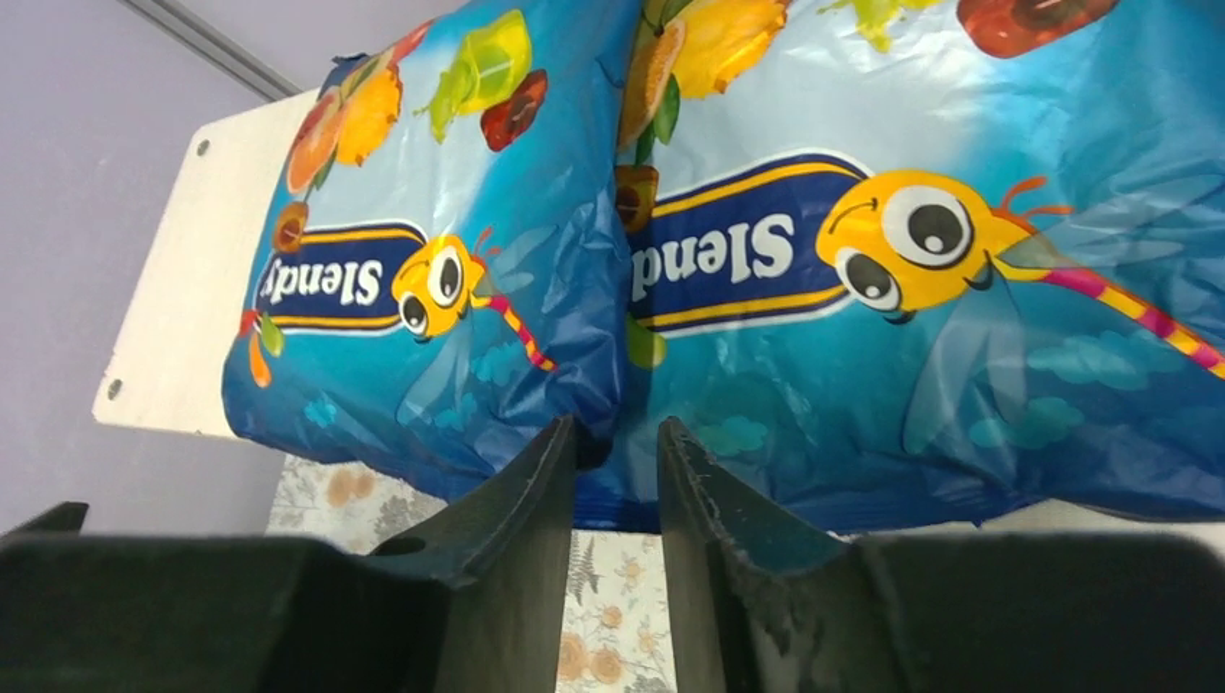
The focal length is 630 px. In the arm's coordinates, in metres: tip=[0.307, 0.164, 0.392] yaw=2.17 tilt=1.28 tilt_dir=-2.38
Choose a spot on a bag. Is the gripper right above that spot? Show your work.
Bag: at (431, 325)
Where the gripper would land: (619, 432)
Gap right in the picture ≈ -0.061 m
Gap up in the picture ≈ 0.038 m
Picture right, in the arm's axes = (cos(yaw), sin(yaw)) = (cos(2.17), sin(2.17)) = (-0.564, 0.826)
Picture up, in the arm's axes = (-sin(yaw), cos(yaw)) = (-0.826, -0.564)
Move = gap right · picture right + gap up · picture up = -0.061 · (-0.564, 0.826) + 0.038 · (-0.826, -0.564) = (0.003, -0.072) m
Goal = tip + move = (0.307, 0.164) + (0.003, -0.072) = (0.310, 0.092) m
Length of the move = √(0.003² + (-0.072)²) = 0.072 m
Lined up (within 0.02 m)? 0.072 ≥ 0.02, so no
